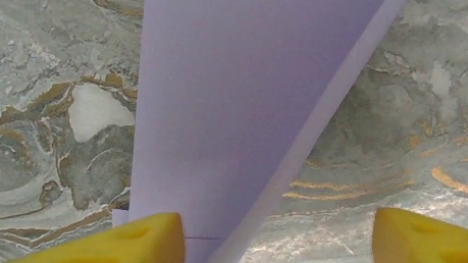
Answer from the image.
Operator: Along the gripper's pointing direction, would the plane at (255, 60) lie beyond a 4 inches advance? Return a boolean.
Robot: False
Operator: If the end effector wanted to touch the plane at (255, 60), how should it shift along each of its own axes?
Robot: Left 0.3 inches; up 1.1 inches; forward 1.5 inches
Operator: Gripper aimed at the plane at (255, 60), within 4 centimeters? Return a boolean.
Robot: True
